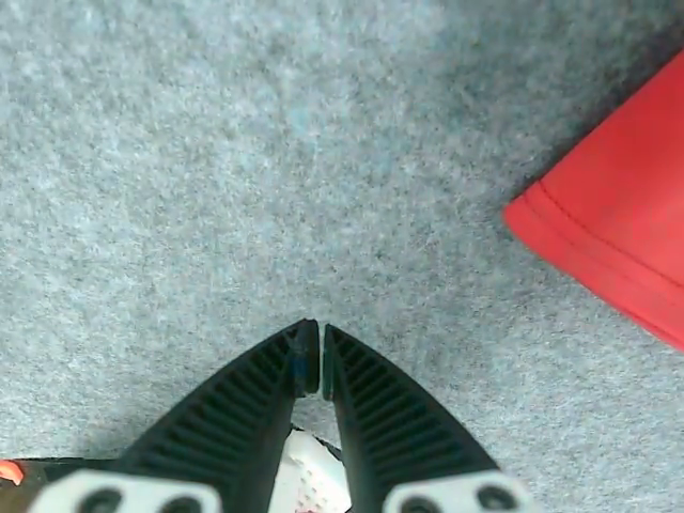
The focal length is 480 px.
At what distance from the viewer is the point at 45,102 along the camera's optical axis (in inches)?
6.45

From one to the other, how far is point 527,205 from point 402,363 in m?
0.100

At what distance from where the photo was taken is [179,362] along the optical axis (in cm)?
23.6

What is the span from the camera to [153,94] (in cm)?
15.9

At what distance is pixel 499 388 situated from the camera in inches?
8.87

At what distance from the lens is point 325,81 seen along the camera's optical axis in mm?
152

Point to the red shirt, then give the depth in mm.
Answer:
(631, 224), 147 mm

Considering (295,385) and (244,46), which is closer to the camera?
(295,385)

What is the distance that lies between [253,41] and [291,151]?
3.6 cm

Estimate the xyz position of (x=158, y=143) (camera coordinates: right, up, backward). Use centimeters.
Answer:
(-6.8, 4.0, -16.9)

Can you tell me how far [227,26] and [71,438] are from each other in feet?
0.847

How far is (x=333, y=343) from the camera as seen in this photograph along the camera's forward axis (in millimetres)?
125

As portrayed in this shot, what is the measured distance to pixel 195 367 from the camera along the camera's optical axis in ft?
0.779

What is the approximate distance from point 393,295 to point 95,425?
0.196 m

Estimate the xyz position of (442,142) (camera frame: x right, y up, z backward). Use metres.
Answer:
(0.030, 0.038, -0.160)

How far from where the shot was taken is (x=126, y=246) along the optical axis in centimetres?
19.7

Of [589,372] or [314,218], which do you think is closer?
[314,218]

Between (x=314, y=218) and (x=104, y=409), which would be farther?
(x=104, y=409)
